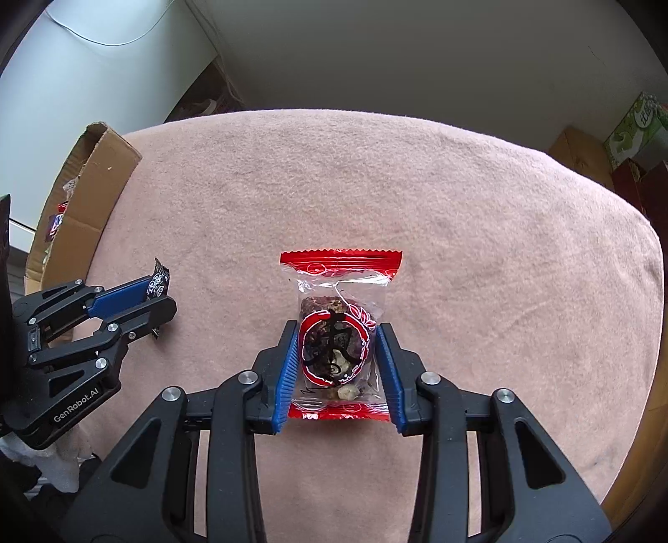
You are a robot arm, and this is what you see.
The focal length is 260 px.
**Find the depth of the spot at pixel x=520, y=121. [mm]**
Roughly 458 millimeters from the viewpoint.

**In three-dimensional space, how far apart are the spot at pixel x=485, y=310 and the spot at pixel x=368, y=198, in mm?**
Just about 92 millimeters.

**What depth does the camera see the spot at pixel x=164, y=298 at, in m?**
It's roughly 0.133 meters from the lens.

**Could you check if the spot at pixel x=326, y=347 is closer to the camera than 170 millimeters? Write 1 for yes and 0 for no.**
1

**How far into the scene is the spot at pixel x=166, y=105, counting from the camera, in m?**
Roughly 0.429 meters.

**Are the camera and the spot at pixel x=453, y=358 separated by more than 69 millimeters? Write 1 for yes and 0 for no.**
1

